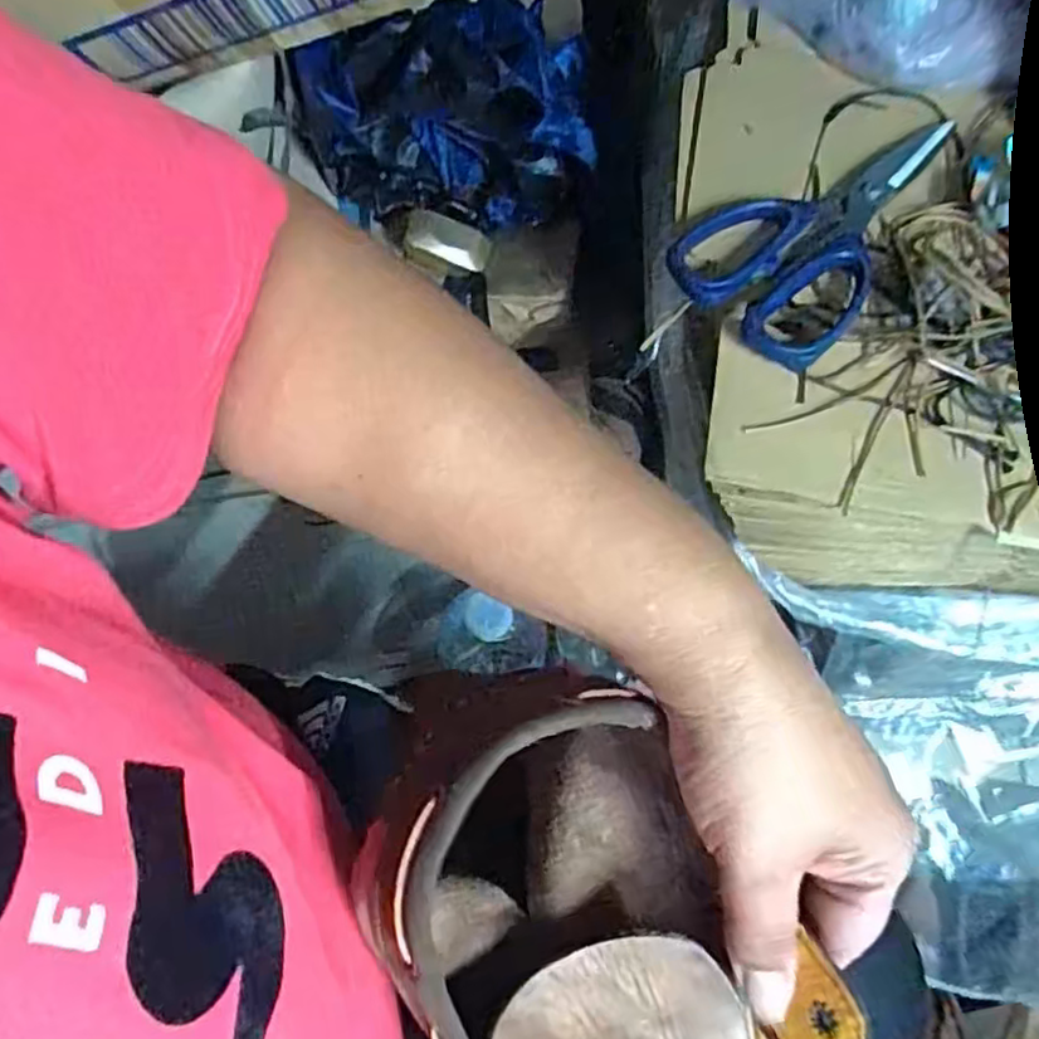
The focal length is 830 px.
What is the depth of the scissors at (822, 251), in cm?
38.7
